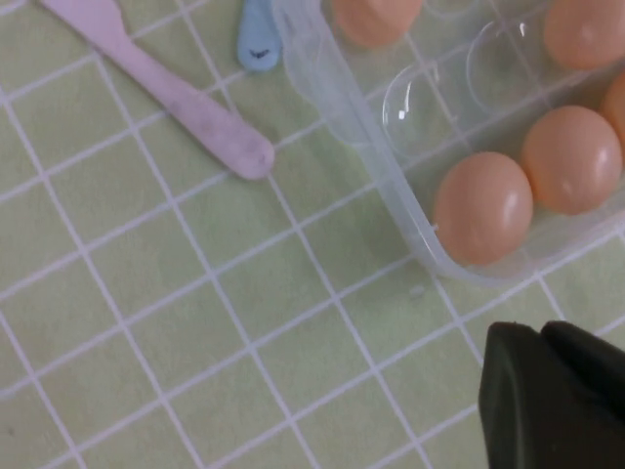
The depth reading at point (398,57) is 12.4 inches.
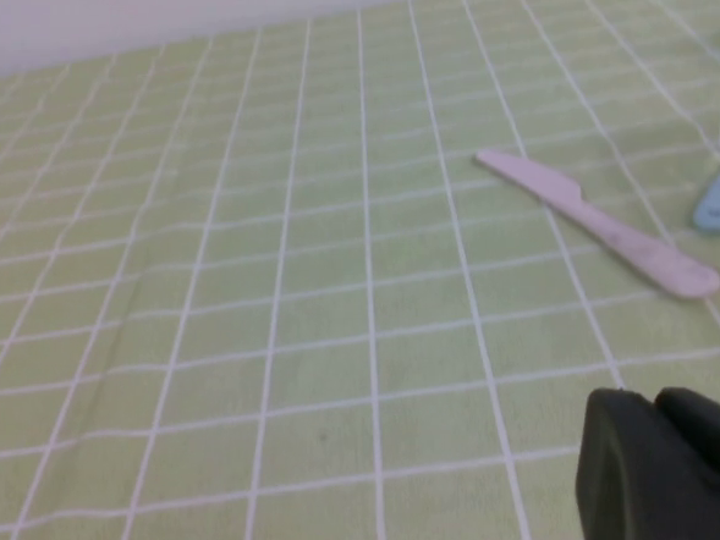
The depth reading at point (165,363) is 14.7 inches.
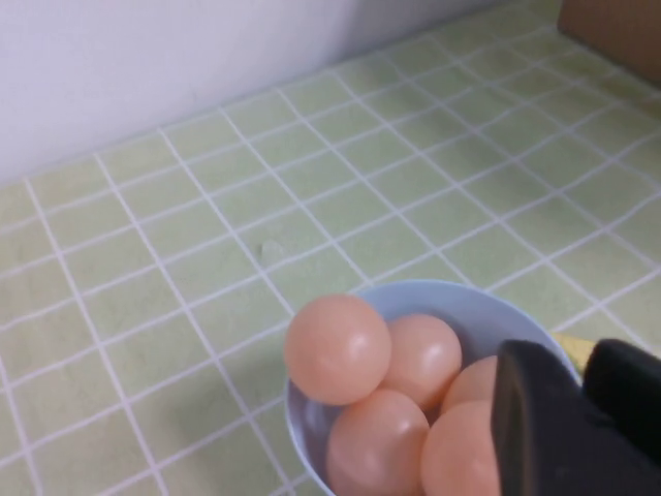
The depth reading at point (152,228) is 17.3 inches.
